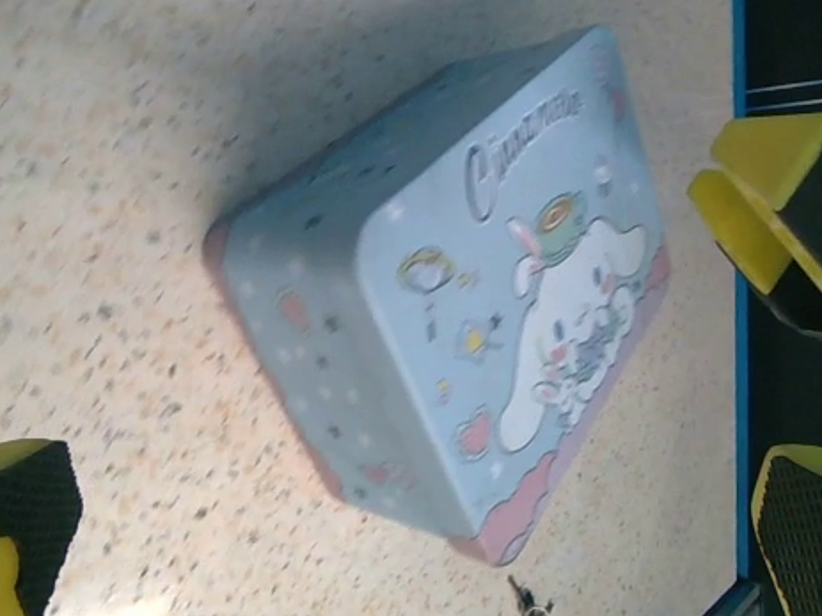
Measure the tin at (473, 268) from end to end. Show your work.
Real size ≈ 14.7 cm
Edge pixels: (386, 110), (575, 451)
Size in the image = √((575 − 386)² + (451 − 110)²) = 390 px
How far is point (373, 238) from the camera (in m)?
0.18
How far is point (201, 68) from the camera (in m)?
0.23
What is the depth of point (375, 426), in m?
0.20
